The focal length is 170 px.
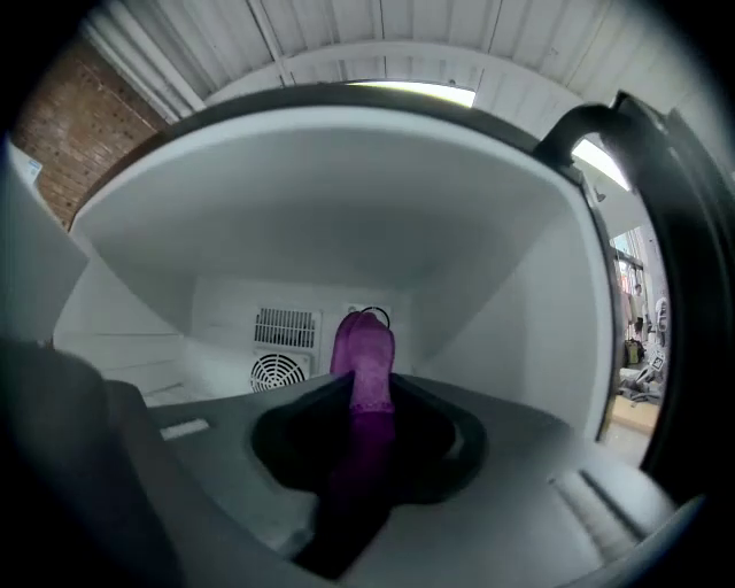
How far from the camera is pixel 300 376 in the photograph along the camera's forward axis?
0.624 ft

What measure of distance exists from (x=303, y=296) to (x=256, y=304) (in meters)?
0.069

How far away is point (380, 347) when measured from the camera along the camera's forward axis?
10.2cm

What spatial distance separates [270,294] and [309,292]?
5.5cm

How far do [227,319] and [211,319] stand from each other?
0.031 meters

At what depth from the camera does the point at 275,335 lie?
0.674ft

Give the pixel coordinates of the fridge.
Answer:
(517, 288)

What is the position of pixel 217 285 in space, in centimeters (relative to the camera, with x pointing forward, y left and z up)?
(20.6, 22.4, 0.8)

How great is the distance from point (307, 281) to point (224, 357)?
16.5 centimetres

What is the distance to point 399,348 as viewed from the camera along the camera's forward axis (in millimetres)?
210

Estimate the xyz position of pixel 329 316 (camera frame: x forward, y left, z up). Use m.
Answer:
(0.213, 0.052, -0.032)

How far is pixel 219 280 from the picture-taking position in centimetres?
20.7

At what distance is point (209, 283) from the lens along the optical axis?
20.5cm

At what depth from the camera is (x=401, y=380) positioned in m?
0.089

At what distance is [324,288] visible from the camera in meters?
0.217
